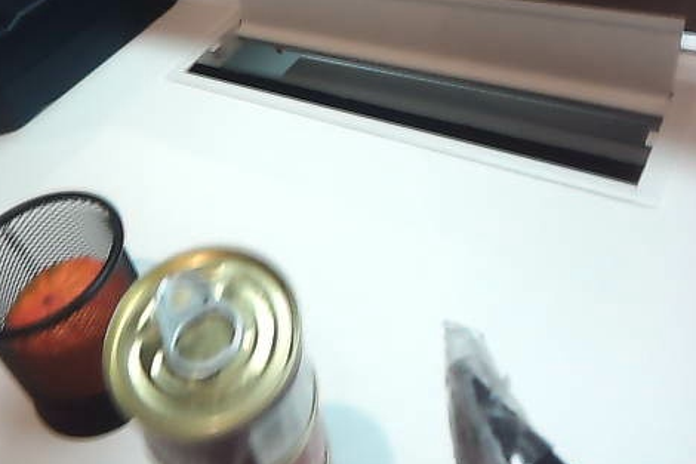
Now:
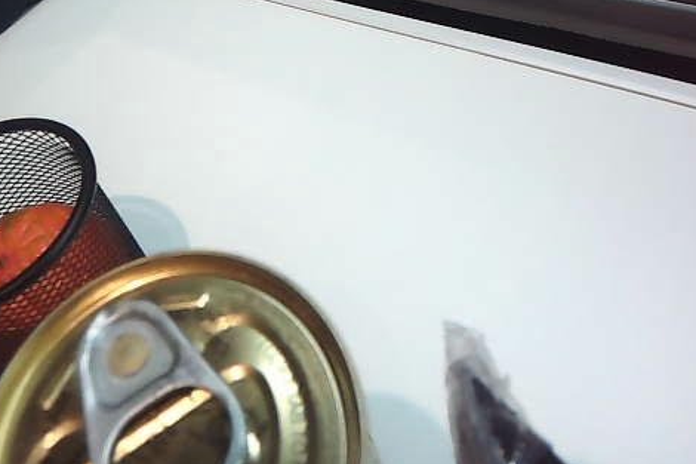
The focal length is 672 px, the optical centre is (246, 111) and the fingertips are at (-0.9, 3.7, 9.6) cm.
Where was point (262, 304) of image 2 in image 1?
[254, 275]
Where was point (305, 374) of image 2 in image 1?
[274, 308]
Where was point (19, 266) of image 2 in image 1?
[63, 301]
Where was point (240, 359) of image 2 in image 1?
[240, 300]
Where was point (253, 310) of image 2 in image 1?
[249, 277]
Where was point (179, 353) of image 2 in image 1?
[208, 295]
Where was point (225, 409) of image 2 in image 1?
[232, 319]
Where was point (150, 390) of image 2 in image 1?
[193, 311]
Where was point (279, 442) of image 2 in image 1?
[257, 342]
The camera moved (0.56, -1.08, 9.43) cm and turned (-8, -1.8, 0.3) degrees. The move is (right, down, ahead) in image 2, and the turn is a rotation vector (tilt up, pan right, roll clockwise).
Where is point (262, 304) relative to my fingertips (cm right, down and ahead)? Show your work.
Match in image 1: (254, 275)
Lens distortion: small
With the camera's turn undone = (254, 275) rotated by (8, 1.8, -0.3) degrees = (275, 178)
Shift in y = 178 - 304 = -126 px
Pixels from centre = 178 - 111 = 67 px
Depth = (focal length * move down - pixels from centre * move ahead) / shift = (672 * (-1.08) - 67 * 9.43) / (-126) = (-725.76 - 631.81) / (-126) = -1357.57 / (-126) = 10.8 cm
Right of the camera = (x - centre x) * depth / focal length = (262 - 246) * 10.8 / 672 = 0.3 cm
Down from the camera = (y - centre y) * depth / focal length = (304 - 111) * 10.8 / 672 = 3.1 cm
From the fingertips = (right, down, depth) - fingertips = (0.3, 3.1, 10.8) - (-0.9, 3.7, 9.6) = (1.2, -0.6, 1.2) cm
Is that point where the fingertips would close? maybe
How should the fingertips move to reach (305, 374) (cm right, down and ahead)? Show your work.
Match in image 1: (274, 308)
Lens distortion: small
With the camera's turn undone = (274, 308) rotated by (8, 1.8, -0.3) degrees = (295, 210)
Shift in y = 210 - 374 = -164 px
Pixels from centre = 210 - 111 = 99 px
Depth = (focal length * move down - pixels from centre * move ahead) / shift = (672 * (-1.08) - 99 * 9.43) / (-164) = (-725.76 - 933.57) / (-164) = -1659.33 / (-164) = 10.1 cm
Right of the camera = (x - centre x) * depth / focal length = (305 - 246) * 10.1 / 672 = 0.9 cm
Down from the camera = (y - centre y) * depth / focal length = (374 - 111) * 10.1 / 672 = 4.0 cm
From the fingertips = (right, down, depth) - fingertips = (0.9, 4.0, 10.1) - (-0.9, 3.7, 9.6) = (1.8, 0.3, 0.5) cm
Is that point where the fingertips would close? yes
